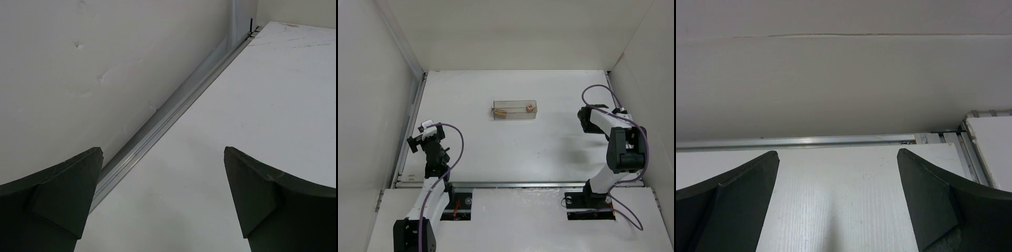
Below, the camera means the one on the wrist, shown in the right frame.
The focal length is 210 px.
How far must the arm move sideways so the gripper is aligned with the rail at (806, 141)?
0.053 metres to the left
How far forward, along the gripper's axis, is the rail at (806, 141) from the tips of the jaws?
about 0.110 metres
